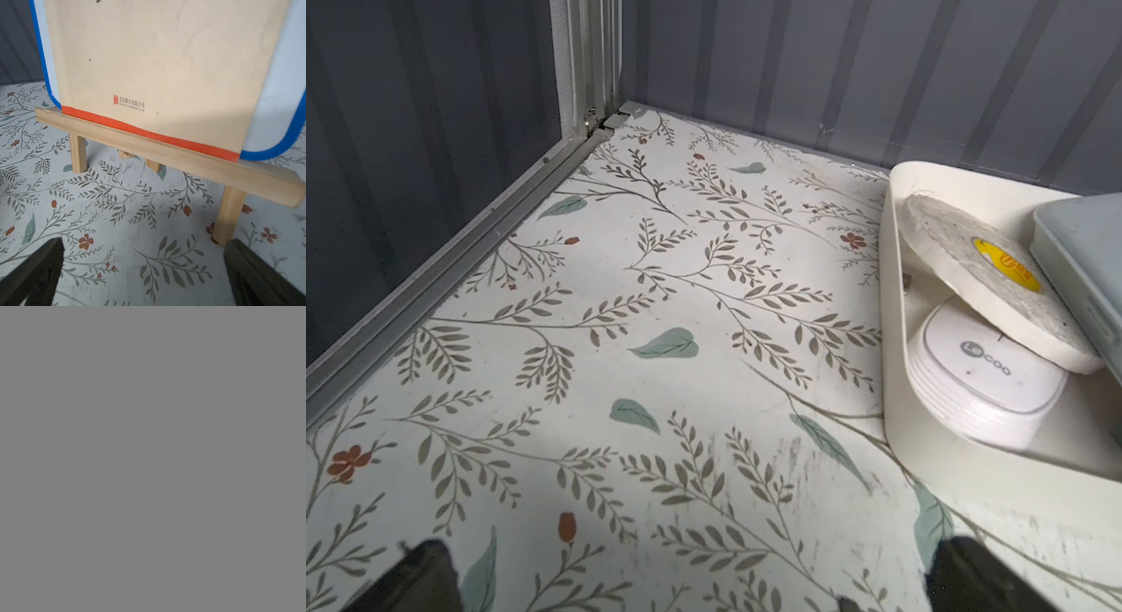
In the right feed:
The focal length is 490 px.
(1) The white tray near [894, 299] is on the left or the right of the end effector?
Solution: right
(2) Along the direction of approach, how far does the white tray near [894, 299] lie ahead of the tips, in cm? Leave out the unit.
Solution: 13.5
